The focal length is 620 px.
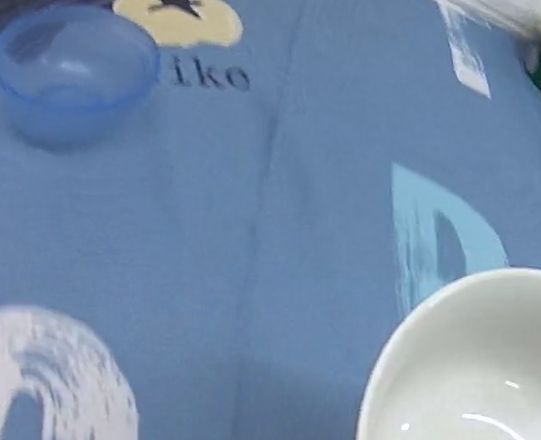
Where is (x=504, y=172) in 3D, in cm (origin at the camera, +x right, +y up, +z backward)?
(19.7, 4.5, -50.7)

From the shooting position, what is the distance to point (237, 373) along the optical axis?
29.8 centimetres

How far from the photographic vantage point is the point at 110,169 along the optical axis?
35.9cm

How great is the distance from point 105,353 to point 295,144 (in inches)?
8.08

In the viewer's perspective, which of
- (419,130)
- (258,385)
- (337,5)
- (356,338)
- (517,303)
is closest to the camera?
(517,303)

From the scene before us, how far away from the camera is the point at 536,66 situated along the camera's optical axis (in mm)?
662

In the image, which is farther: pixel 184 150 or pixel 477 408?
pixel 184 150

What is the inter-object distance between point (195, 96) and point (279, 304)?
17.1cm

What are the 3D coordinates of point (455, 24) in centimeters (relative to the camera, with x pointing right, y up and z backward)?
(20.4, 23.9, -69.2)

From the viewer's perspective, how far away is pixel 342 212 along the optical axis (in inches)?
15.69

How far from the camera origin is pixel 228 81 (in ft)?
1.479

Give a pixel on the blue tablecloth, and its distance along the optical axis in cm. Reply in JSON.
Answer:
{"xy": [222, 238], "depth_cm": 35.2}

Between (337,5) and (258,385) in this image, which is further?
(337,5)

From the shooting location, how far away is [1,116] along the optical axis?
1.182 feet

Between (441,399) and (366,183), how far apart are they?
0.855ft

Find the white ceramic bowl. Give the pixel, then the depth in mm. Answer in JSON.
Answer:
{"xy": [537, 403], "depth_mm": 182}

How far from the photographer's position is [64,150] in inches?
14.07

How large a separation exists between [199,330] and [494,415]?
0.543 feet

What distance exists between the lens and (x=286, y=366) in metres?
0.310
